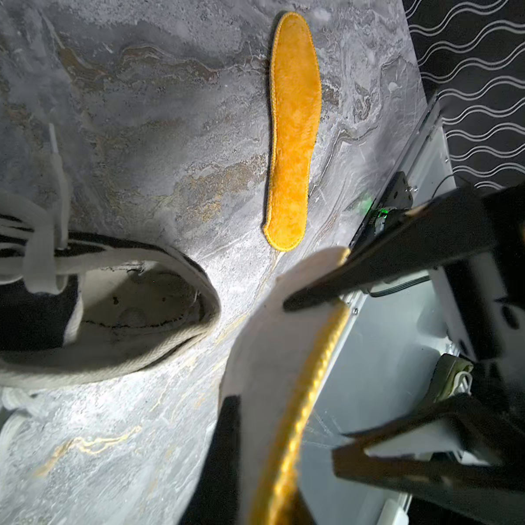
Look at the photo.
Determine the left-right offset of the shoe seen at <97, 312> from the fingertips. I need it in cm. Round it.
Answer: left 10
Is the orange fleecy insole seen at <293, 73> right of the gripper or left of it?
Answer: right
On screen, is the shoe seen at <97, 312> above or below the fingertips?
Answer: Above
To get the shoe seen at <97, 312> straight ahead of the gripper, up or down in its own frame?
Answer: down
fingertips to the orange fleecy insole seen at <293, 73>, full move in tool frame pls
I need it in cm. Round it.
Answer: right 5, up 10, forward 29
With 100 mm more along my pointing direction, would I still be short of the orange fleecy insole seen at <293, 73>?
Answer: Yes
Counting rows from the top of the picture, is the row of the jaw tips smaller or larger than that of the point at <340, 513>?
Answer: Smaller
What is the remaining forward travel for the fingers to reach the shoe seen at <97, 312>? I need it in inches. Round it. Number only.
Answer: 4
